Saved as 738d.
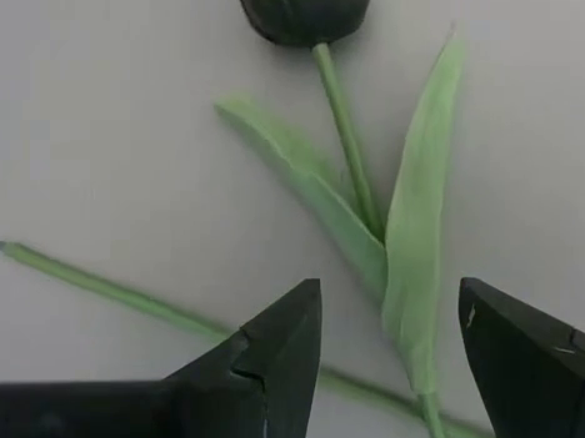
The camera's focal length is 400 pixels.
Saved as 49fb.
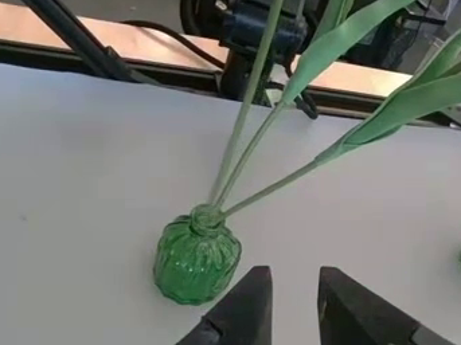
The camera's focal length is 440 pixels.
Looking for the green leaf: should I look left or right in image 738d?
right
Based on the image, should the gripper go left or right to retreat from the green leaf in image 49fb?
left
